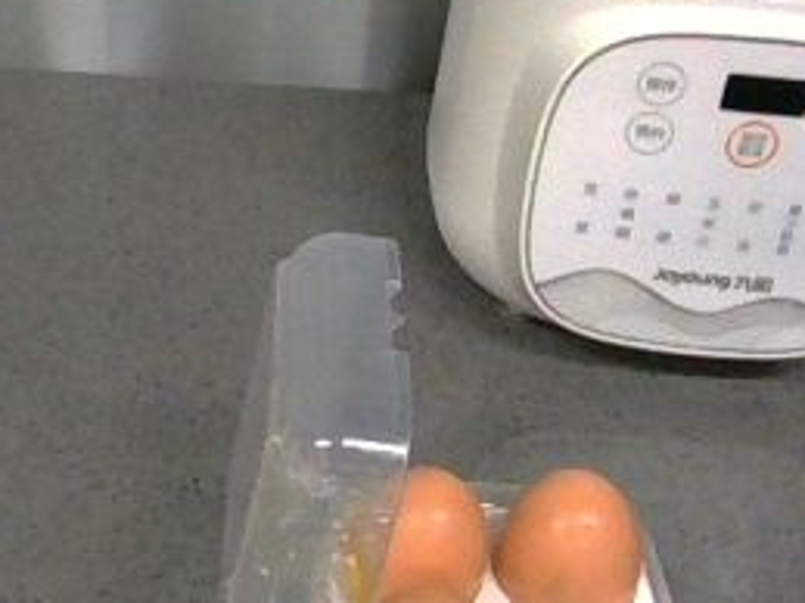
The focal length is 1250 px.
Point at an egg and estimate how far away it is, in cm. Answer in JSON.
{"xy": [567, 551], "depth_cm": 35.1}
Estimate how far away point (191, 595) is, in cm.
39.7
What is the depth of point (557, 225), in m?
0.47
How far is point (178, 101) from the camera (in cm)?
72.9
